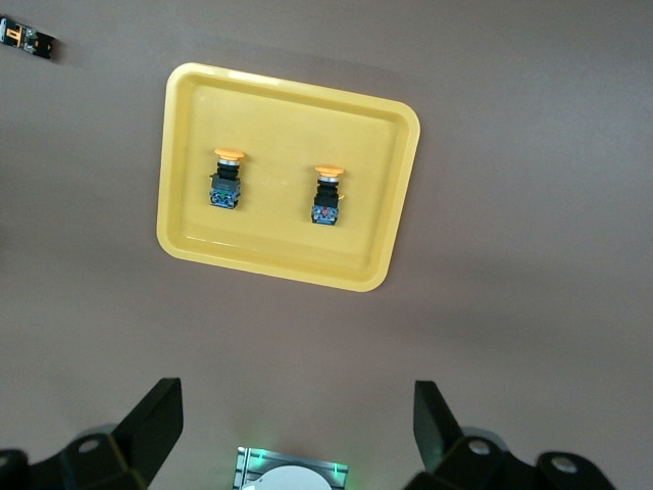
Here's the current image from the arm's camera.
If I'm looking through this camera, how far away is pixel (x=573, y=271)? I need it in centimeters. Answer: 58.0 cm
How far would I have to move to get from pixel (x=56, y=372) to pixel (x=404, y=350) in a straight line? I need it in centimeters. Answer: 58.1 cm
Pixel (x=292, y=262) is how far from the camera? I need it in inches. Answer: 23.0 in
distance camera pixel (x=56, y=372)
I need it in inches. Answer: 25.9 in
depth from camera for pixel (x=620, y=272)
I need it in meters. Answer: 0.577 m
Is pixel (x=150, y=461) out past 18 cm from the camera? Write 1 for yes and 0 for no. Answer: 0
